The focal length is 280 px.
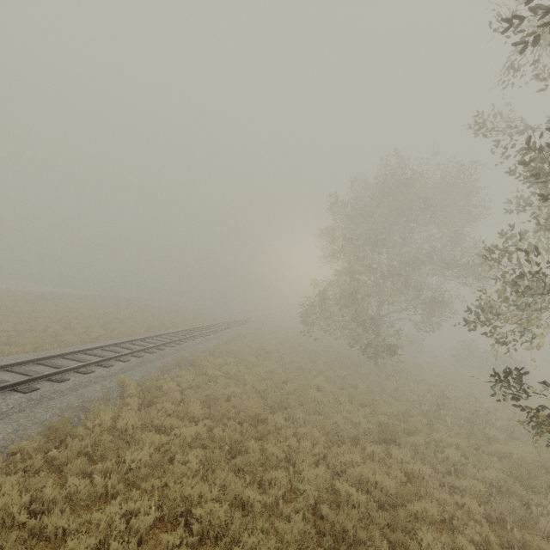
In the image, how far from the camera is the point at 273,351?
22453 millimetres

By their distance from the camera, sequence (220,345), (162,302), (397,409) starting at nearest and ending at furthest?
(397,409), (220,345), (162,302)

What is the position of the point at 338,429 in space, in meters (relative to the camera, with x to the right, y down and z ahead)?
(2.23, 5.43, 9.69)

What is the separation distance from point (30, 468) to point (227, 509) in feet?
13.7

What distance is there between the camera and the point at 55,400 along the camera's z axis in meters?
7.91

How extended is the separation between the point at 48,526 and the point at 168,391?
19.9ft

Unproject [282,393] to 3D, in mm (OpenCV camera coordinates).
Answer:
(339, 5479, 12750)

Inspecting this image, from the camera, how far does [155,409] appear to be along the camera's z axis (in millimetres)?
8648

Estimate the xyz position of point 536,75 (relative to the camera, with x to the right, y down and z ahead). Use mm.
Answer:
(6152, -4697, 6465)

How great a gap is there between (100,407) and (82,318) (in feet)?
58.0

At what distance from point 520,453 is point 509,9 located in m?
13.0

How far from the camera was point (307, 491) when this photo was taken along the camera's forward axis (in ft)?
19.6

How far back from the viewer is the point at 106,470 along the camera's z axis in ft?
19.3

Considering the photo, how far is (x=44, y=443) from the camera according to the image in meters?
6.35

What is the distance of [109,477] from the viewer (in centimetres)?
588

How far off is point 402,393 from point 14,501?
638 inches

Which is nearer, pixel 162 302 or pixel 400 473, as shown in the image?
pixel 400 473

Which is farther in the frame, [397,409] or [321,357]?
[321,357]

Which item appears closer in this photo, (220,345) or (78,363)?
(78,363)

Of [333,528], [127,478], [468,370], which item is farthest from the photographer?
[468,370]

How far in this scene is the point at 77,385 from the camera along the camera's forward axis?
8.95m

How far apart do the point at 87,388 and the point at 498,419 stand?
675 inches
